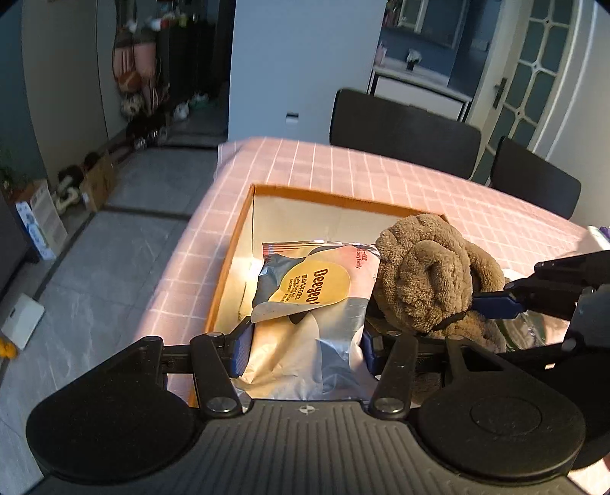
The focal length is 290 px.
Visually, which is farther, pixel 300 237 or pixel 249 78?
pixel 249 78

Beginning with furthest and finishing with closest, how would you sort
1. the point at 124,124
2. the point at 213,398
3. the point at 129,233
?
1. the point at 124,124
2. the point at 129,233
3. the point at 213,398

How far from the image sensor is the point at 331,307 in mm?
132

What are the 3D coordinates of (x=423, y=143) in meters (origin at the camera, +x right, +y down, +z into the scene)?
(0.297, -0.289, 0.652)

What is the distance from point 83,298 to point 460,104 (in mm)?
2578

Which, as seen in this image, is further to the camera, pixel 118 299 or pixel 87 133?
pixel 87 133

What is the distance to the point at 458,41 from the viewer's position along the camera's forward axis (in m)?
1.65

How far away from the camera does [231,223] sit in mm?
397

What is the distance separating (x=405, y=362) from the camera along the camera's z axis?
7.8 centimetres

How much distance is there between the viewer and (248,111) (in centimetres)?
177.5

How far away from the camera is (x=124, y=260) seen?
120.9cm

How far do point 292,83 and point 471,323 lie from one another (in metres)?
1.88

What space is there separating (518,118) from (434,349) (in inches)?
76.35

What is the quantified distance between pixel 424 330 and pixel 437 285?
0.03 metres

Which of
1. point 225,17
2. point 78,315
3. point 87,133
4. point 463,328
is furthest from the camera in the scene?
point 225,17

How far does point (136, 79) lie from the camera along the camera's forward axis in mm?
1801

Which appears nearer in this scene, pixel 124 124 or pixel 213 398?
pixel 213 398

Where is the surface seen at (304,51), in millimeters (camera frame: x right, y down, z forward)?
(-15, -1267, 1452)

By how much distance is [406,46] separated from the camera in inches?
69.94

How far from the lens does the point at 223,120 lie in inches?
96.98

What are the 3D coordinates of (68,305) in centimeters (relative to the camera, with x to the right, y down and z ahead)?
(-111.8, 23.1, 97.6)

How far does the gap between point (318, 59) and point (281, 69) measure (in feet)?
0.79

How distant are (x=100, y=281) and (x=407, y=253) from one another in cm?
141.2
